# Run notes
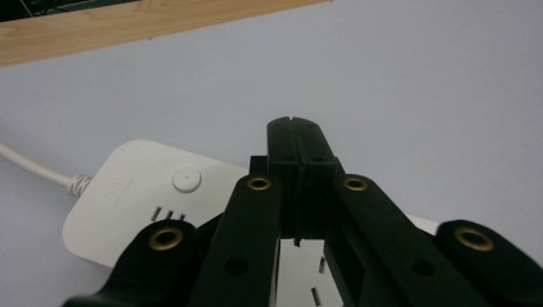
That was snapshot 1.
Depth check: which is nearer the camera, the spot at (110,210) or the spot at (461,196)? the spot at (110,210)
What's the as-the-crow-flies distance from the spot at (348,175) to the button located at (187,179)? 94mm
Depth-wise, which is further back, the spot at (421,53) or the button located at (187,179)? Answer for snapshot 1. the spot at (421,53)
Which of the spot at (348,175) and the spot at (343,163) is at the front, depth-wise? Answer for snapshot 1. the spot at (348,175)
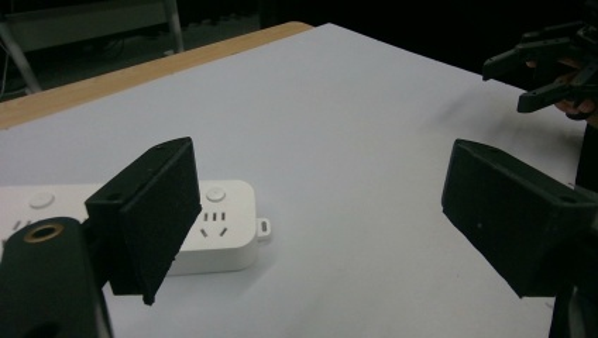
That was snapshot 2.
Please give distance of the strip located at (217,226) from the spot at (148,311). 73mm
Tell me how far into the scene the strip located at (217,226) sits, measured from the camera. 228mm
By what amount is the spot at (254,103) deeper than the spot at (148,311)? 210mm
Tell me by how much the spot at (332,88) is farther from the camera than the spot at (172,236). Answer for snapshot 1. 186mm
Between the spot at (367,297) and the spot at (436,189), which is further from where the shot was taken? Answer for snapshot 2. the spot at (436,189)
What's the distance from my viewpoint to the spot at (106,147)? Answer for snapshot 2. 326mm
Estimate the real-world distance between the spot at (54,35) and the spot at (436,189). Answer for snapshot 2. 1820mm
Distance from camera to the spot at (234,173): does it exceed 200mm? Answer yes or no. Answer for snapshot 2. yes
